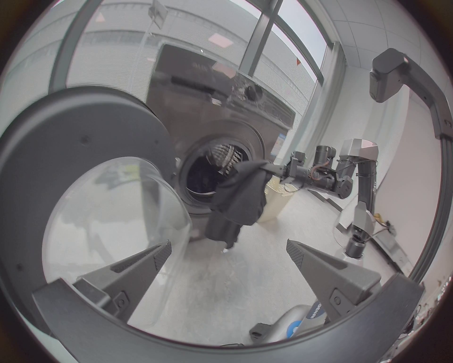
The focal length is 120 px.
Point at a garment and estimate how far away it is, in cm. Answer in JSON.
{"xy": [238, 203], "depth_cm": 34.4}
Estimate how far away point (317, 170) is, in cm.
28.5
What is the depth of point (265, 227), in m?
1.01
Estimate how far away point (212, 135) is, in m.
0.38
